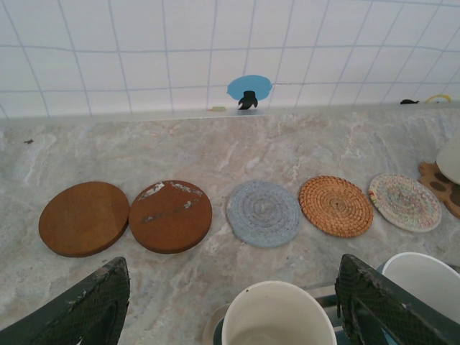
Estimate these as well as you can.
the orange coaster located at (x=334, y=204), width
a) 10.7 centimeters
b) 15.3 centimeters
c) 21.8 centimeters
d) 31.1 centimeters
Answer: a
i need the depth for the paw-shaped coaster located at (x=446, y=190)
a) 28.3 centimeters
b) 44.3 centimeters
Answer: b
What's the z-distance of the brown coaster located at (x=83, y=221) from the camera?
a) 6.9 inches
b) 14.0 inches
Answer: b
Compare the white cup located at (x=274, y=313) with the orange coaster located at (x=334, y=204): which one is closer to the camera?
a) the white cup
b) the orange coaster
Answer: a
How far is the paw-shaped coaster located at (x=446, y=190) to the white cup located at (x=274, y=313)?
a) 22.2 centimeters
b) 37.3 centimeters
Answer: b
